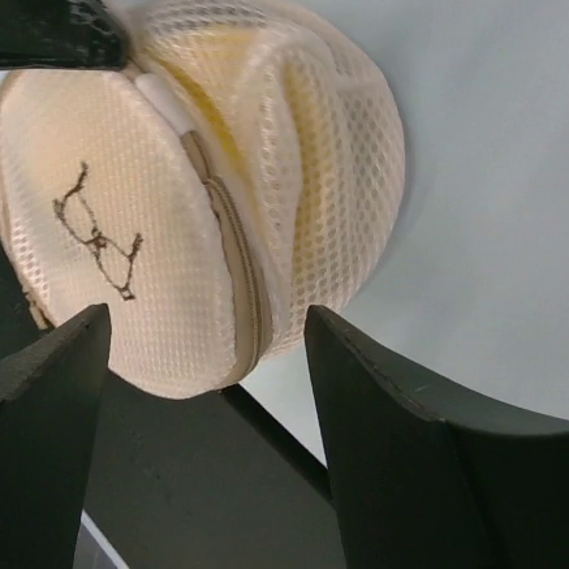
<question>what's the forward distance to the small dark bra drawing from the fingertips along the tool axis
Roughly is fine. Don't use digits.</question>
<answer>five centimetres</answer>
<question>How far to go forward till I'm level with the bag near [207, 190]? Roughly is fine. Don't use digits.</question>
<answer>four centimetres</answer>
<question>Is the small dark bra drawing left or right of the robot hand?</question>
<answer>left</answer>
